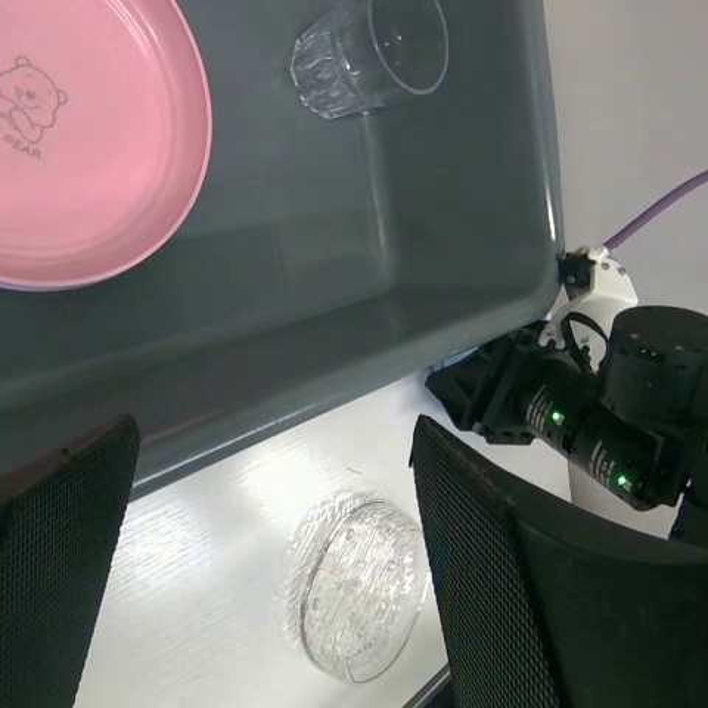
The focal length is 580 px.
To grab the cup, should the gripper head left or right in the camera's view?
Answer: right
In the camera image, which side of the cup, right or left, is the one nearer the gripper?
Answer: left
